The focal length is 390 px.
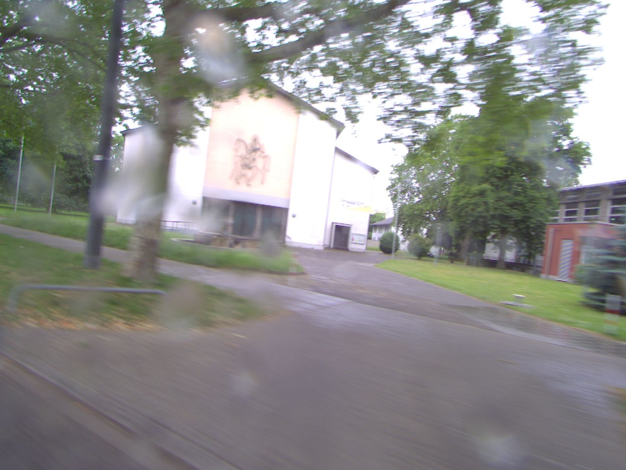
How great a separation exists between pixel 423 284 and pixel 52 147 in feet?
64.2

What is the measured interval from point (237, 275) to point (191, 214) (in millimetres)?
25960

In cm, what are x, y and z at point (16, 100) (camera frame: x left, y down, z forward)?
(1562, -683, 2068)

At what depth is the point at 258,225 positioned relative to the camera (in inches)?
1482

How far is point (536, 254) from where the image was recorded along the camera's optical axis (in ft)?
110

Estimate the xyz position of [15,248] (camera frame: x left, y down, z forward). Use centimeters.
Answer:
(880, 40, 1151)

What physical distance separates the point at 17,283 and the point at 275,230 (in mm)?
31425

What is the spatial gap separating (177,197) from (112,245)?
68.4 ft

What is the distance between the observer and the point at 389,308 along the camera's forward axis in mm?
9252

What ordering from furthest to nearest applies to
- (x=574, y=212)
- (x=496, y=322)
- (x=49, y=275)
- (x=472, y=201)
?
1. (x=574, y=212)
2. (x=472, y=201)
3. (x=496, y=322)
4. (x=49, y=275)

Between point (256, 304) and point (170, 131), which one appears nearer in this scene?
point (170, 131)

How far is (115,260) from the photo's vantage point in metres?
11.9

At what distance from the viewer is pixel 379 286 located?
1412 centimetres

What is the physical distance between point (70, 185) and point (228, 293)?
4136 cm

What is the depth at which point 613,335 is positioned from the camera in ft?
28.9

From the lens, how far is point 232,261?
13438 mm

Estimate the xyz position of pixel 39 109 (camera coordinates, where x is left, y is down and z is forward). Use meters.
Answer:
(15.93, -7.00, 22.80)

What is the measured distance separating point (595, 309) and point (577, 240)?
15321mm

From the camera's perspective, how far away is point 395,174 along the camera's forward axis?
63791 millimetres

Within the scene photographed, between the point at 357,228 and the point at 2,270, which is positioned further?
the point at 357,228

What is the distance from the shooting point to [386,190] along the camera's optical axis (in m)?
59.7

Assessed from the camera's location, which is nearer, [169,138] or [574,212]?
[169,138]

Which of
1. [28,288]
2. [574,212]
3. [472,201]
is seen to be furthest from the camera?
[574,212]
